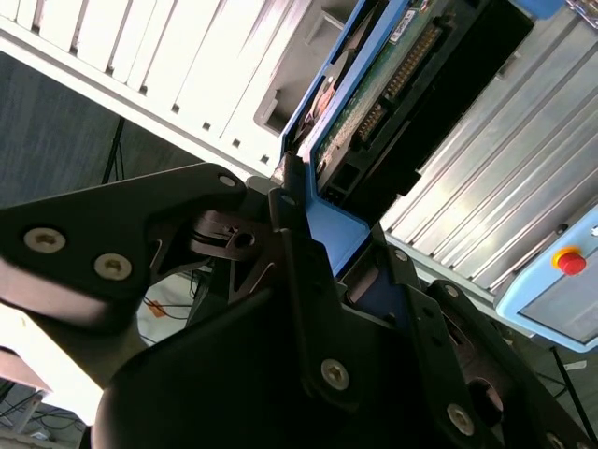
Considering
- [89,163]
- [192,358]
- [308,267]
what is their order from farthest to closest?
[89,163] > [308,267] > [192,358]

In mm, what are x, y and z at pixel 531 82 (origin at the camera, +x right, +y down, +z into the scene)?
(261, -156, 409)

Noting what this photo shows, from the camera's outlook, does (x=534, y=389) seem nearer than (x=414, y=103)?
Yes

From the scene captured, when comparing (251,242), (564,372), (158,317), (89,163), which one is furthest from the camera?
(564,372)

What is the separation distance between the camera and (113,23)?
383 millimetres

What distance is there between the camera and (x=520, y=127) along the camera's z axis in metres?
0.435

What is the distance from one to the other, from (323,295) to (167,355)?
35 millimetres

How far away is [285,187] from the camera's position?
5.09 inches

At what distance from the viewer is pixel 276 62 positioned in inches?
15.82

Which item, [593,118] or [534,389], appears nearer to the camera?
[534,389]

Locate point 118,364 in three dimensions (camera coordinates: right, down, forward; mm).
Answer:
(-32, 25, 65)

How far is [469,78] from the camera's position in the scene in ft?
0.358

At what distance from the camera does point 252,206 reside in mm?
113

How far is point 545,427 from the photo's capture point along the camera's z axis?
8.2cm

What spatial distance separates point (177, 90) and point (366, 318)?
0.401 meters

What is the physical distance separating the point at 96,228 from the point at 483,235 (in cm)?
53.0

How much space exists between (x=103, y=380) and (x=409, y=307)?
0.231 ft

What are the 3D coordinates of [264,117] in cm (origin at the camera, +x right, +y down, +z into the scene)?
(-3.5, -11.1, 39.2)

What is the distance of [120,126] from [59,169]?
380 millimetres

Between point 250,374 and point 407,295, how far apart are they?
0.052 m

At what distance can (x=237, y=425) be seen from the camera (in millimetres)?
57

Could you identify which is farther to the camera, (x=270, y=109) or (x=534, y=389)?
(x=270, y=109)

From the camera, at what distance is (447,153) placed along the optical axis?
452 mm
